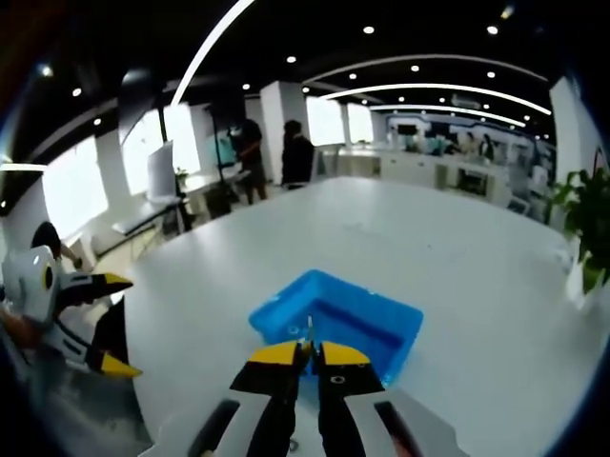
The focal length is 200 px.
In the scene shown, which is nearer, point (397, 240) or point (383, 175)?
point (397, 240)

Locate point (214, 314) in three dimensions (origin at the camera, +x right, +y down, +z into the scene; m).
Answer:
(-0.153, 0.120, 0.297)

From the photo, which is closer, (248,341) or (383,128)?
(248,341)

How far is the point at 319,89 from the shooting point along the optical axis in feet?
12.46

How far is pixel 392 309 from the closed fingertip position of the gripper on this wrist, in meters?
0.14

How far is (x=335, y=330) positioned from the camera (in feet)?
0.83

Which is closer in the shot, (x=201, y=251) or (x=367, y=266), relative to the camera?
(x=367, y=266)

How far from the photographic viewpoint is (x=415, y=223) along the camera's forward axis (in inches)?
20.20

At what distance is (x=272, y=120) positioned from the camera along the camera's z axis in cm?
328.5

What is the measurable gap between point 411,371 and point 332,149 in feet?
5.97

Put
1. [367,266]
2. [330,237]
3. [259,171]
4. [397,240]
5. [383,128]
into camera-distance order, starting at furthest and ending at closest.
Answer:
[383,128], [259,171], [330,237], [397,240], [367,266]

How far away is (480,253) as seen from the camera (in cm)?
34.4

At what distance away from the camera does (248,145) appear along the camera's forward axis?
214.0 cm

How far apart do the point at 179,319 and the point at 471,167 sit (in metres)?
3.02

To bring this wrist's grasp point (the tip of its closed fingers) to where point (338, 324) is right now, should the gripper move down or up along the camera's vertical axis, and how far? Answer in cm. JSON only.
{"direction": "down", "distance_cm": 5.1}

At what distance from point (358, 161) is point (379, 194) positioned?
294.3 cm

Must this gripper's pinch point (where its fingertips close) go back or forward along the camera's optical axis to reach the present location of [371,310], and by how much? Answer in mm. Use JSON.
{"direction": "forward", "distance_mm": 118}

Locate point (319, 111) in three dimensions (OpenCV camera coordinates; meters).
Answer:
(0.305, -3.164, 4.166)

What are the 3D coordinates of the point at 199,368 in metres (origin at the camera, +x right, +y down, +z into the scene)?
(-0.144, 0.170, 0.204)

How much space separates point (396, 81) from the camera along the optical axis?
120.41 inches

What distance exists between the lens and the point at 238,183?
2136 mm

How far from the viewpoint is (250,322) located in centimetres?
21.6

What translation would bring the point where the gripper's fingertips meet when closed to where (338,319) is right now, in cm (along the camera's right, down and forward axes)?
(4.0, 4.7, 14.2)

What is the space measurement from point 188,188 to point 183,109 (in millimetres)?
2398

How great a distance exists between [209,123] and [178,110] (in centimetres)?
247.4

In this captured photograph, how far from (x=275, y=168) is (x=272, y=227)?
3.58 metres

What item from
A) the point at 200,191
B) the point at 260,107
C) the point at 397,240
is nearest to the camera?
the point at 397,240
